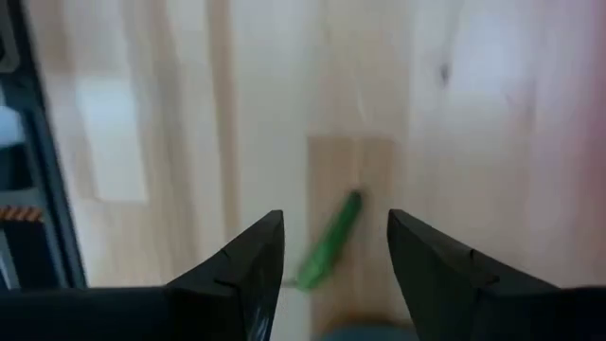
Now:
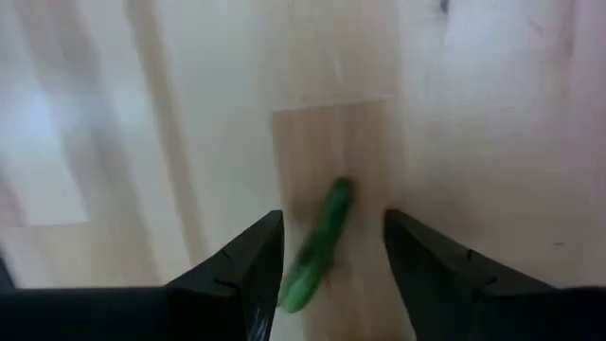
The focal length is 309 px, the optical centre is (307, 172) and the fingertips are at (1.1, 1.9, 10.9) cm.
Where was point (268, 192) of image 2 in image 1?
[296, 196]
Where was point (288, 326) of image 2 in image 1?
[297, 302]
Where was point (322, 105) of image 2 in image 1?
[346, 136]
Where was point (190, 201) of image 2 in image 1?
[233, 196]
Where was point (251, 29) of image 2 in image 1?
[301, 72]
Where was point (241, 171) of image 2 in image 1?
[277, 177]
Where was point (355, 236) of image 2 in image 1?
[361, 235]
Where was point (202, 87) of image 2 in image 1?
[256, 110]
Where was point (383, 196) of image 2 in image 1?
[385, 207]
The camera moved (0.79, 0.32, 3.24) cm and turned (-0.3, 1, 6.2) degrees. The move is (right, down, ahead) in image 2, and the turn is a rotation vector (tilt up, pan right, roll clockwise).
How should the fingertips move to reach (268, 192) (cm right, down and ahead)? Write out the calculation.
Same point in image 1: (296, 196)
Lens distortion: small
Without the rotation = (296, 196) rotated by (0.3, -1, -6.2) degrees = (293, 196)
Parallax in x = 293 − 268 = 25 px
Pixels from centre = 293 − 307 = -14 px
Depth = (focal length × move right − pixels from centre × move ahead) / parallax = (309 × 0.79 − (-14) × 3.24) / 25 = (244.11 − (-45.36)) / 25 = 289.47 / 25 = 11.6 cm
Right of the camera = (x − centre x) × depth / focal length = (268 − 307) × 11.6 / 309 = -1.5 cm
Down from the camera = (y − centre y) × depth / focal length = (192 − 172) × 11.6 / 309 = 0.8 cm
From the fingertips = (right, down, depth) − fingertips = (-1.5, 0.8, 11.6) − (1.1, 1.9, 10.9) = (-2.6, -1.1, 0.7) cm
Between the fingers? maybe
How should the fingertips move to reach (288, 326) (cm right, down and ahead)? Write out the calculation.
Same point in image 1: (297, 302)
Lens distortion: small
Without the rotation = (297, 302) rotated by (0.3, -1, -6.2) degrees = (306, 301)
Parallax in y = 301 − 326 = -25 px
Pixels from centre = 301 − 172 = 129 px
Depth = (focal length × move down − pixels from centre × move ahead) / parallax = (309 × 0.32 − 129 × 3.24) / (-25) = (98.88 − 417.96) / (-25) = -319.08 / (-25) = 12.8 cm
Right of the camera = (x − centre x) × depth / focal length = (288 − 307) × 12.8 / 309 = -0.8 cm
Down from the camera = (y − centre y) × depth / focal length = (326 − 172) × 12.8 / 309 = 6.4 cm
From the fingertips = (right, down, depth) − fingertips = (-0.8, 6.4, 12.8) − (1.1, 1.9, 10.9) = (-1.9, 4.5, 1.9) cm
Between the fingers? no
